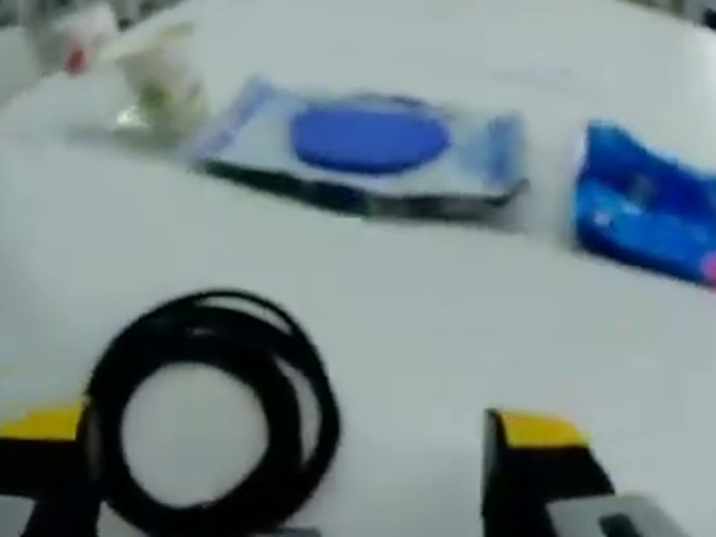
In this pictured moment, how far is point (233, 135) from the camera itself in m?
0.273

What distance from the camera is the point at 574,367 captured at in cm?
16.2

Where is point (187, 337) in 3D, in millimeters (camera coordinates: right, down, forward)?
(-72, 31, 170)

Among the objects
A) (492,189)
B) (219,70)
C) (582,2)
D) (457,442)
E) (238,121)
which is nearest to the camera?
(457,442)

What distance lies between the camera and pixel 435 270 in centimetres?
20.1

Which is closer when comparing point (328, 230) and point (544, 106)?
point (328, 230)

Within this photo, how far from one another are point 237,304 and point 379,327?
67mm

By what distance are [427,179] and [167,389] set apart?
17.3cm

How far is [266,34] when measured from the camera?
462 mm

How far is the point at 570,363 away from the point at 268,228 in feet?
0.546

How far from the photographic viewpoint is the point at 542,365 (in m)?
0.164

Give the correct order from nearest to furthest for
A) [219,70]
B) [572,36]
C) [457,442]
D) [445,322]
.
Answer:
[457,442]
[445,322]
[219,70]
[572,36]

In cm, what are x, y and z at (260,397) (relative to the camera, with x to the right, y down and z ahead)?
(-3.7, 5.1, 15.8)

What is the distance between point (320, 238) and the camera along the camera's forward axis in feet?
0.715

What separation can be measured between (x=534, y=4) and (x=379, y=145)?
0.530 meters

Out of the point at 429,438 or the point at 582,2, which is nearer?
the point at 429,438

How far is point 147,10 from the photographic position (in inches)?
88.92

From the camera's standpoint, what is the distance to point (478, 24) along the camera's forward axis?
17.91 inches

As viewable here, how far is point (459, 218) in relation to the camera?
22.3 cm

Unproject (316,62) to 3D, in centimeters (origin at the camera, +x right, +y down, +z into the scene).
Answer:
(-3.6, -20.5, 38.4)

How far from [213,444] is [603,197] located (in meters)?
0.228

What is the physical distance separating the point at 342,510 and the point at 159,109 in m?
0.283
